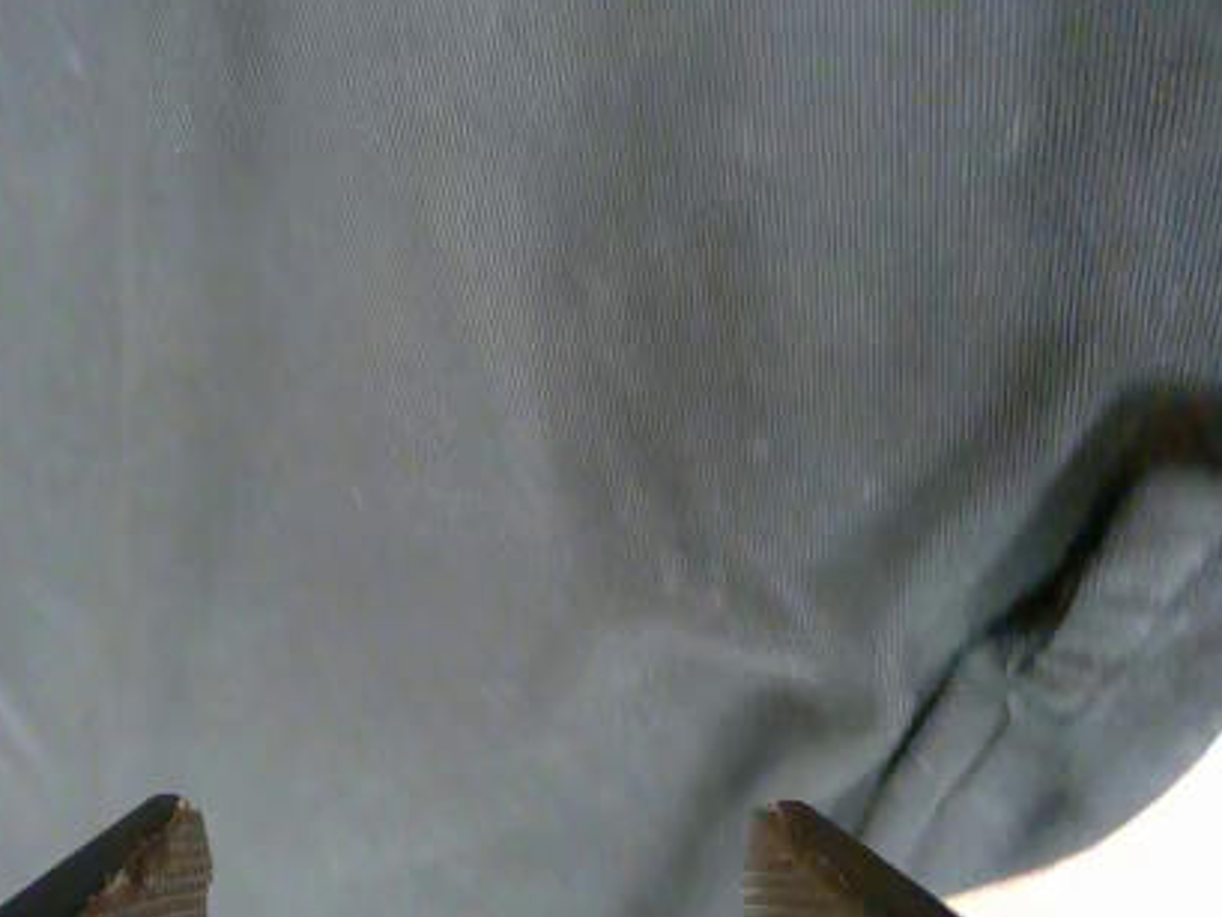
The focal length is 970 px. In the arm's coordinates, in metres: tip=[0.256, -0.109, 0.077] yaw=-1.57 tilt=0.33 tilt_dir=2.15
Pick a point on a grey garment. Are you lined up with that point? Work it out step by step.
Grey garment: pixel (485, 413)
Going straight down, the gripper lands at: (616, 422)
Gap right in the image: about -0.023 m
Gap up in the image: about -0.002 m
Image right, in the arm's axes = (cos(yaw), sin(yaw)) = (cos(-1.57), sin(-1.57)) = (0.001, -1.000)
Image up, in the arm's axes = (-sin(yaw), cos(yaw)) = (1.000, 0.001)
Move = gap right * image right + gap up * image up = -0.023 * (0.001, -1.000) + (-0.002) * (1.000, 0.001) = (-0.002, 0.023) m
Goal = tip + move = (0.256, -0.109) + (-0.002, 0.023) = (0.254, -0.086) m
Distance to move = sqrt((-0.002)^2 + 0.023^2) = 0.023 m
Lined up (within 0.02 m)? 0.023 >= 0.02, so no
